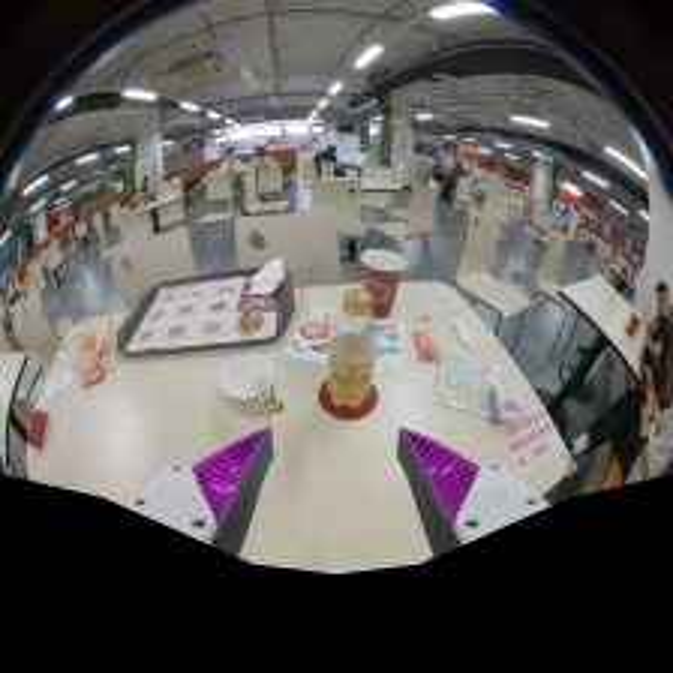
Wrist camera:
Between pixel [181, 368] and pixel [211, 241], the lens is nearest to pixel [181, 368].
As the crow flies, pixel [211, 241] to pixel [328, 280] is 294 centimetres.
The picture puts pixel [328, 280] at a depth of 93 centimetres.
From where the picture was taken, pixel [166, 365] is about 42 centimetres away.
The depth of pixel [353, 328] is 28 centimetres.
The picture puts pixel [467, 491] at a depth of 8 centimetres.
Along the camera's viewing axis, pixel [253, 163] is 355 centimetres out.
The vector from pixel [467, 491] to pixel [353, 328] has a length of 22 centimetres.
